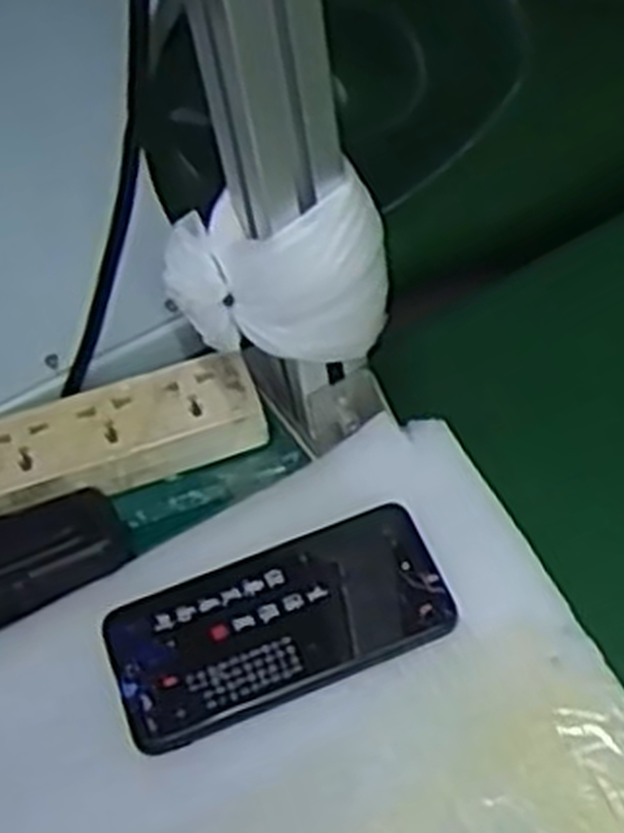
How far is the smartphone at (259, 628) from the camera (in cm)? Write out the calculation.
Edge pixels: (118, 690), (436, 563)
True span parallel to the image plane ≈ 16.1 cm
Span in pixels = √((436 - 118)² + (690 - 563)²) = 342 px
Focal length ≈ 1170 px
Depth = focal length · true span / span in pixels = 1170 · 16.1 / 342 = 55.1 cm
